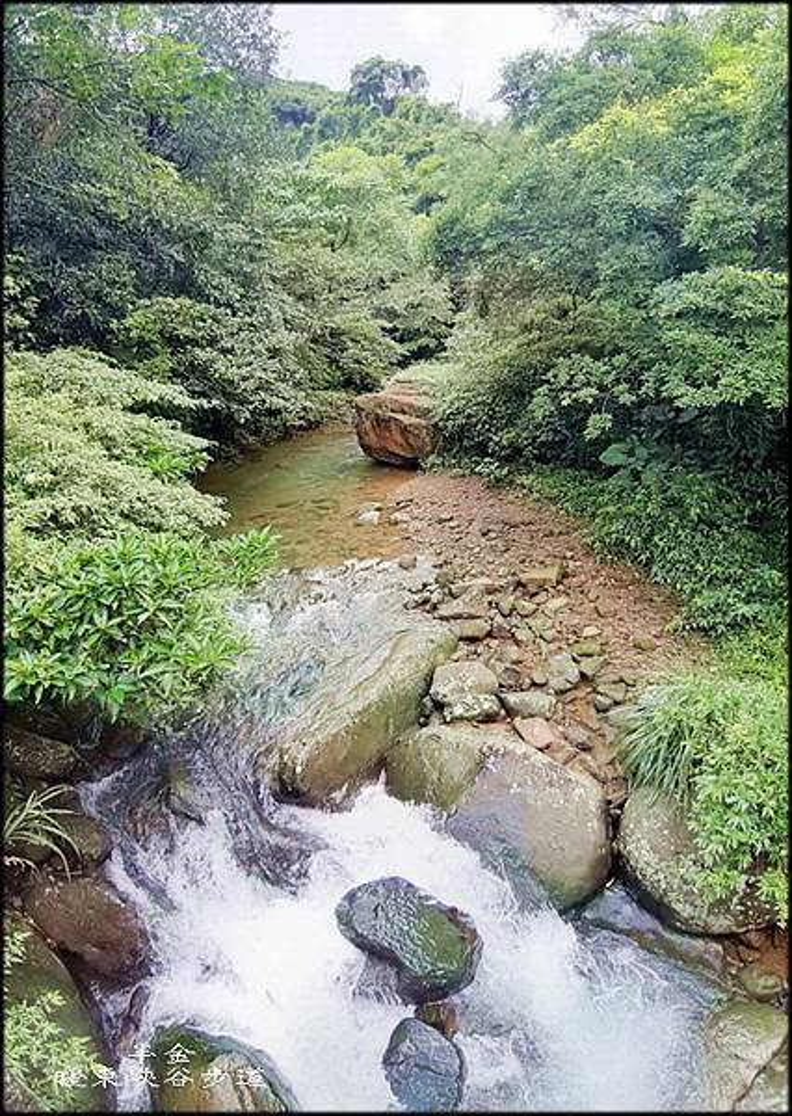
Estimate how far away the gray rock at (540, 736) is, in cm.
408.6
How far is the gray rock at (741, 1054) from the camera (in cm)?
220.9
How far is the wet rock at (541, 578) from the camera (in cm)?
556.2
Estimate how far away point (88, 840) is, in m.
3.457
